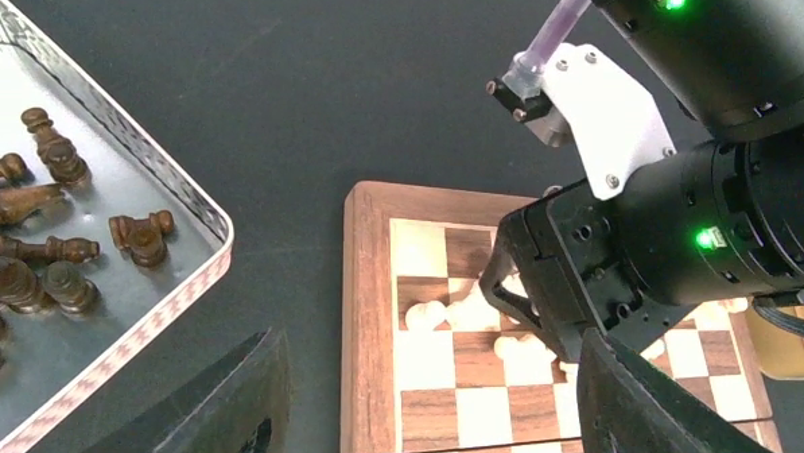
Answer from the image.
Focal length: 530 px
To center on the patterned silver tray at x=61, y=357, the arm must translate left.
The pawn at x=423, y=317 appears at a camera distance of eleven inches.
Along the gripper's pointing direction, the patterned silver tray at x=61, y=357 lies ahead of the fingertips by four inches.
